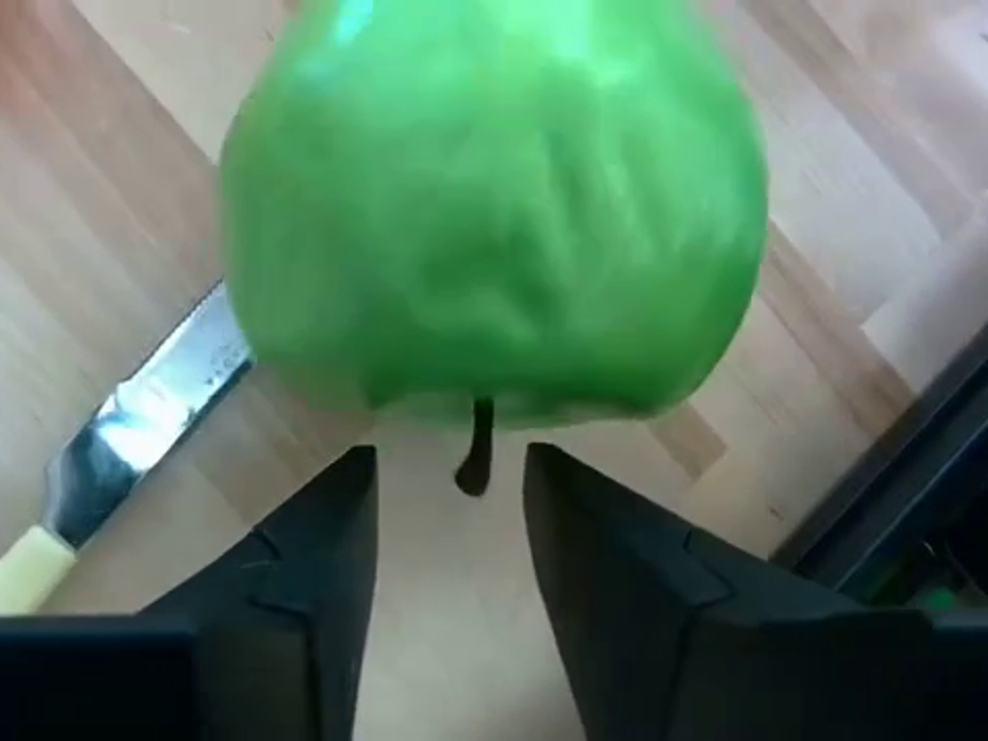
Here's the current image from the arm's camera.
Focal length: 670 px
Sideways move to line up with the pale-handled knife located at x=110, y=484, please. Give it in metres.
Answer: left 0.066 m
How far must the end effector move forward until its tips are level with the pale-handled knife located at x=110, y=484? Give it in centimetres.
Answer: 1.6 cm
